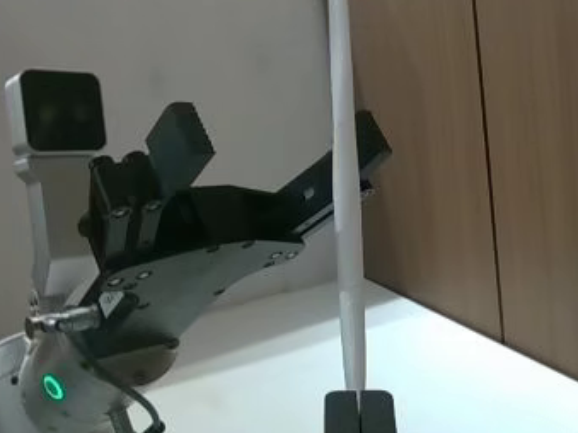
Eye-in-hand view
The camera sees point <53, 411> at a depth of 32.6 cm.
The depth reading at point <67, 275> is 34.6 cm.
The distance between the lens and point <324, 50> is 101.3 cm.
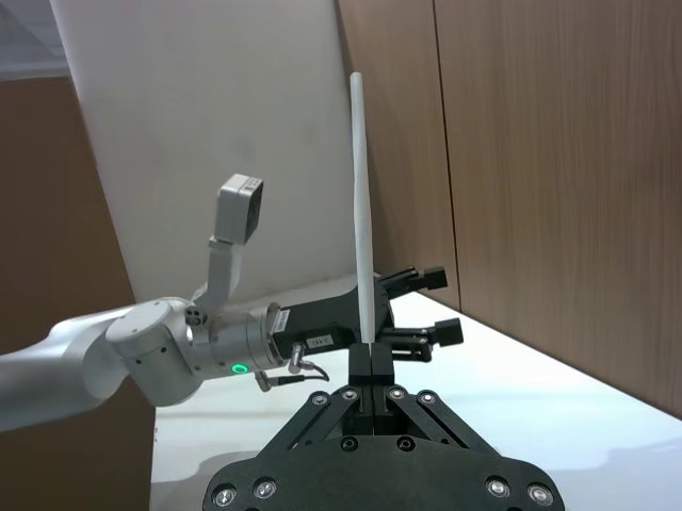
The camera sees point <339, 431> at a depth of 13.9 cm.
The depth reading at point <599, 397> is 46.9 cm.
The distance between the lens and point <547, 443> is 41.8 cm.
